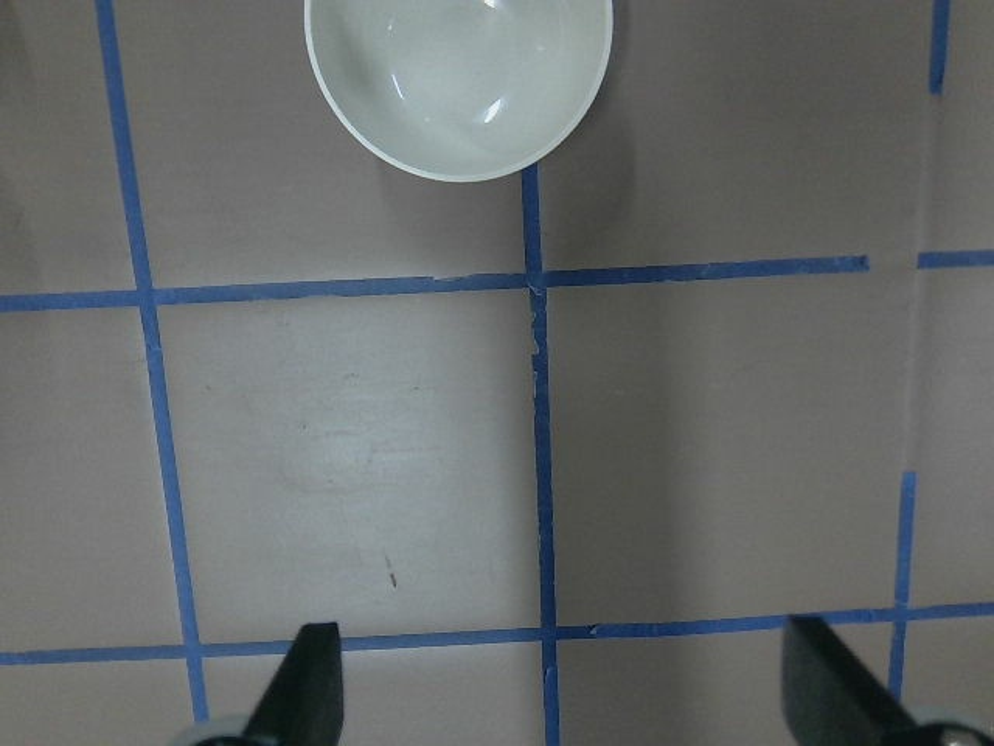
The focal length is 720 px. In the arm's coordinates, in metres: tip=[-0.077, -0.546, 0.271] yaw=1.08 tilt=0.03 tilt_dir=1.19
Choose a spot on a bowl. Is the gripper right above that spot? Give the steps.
Bowl: pixel (457, 89)
Spot straight below the gripper: (513, 421)
Gap right in the image: about -0.028 m
Gap up in the image: about 0.189 m
Image right, in the arm's axes = (cos(yaw), sin(yaw)) = (cos(1.08), sin(1.08)) = (0.471, 0.882)
Image up, in the arm's axes = (-sin(yaw), cos(yaw)) = (-0.882, 0.471)
Move = gap right * image right + gap up * image up = -0.028 * (0.471, 0.882) + 0.189 * (-0.882, 0.471) = (-0.180, 0.064) m
New position = tip + move = (-0.077, -0.546) + (-0.180, 0.064) = (-0.257, -0.482) m
Length of the move = sqrt((-0.180)^2 + 0.064^2) = 0.191 m
Lined up (within 0.02 m)? 0.191 >= 0.02, so no
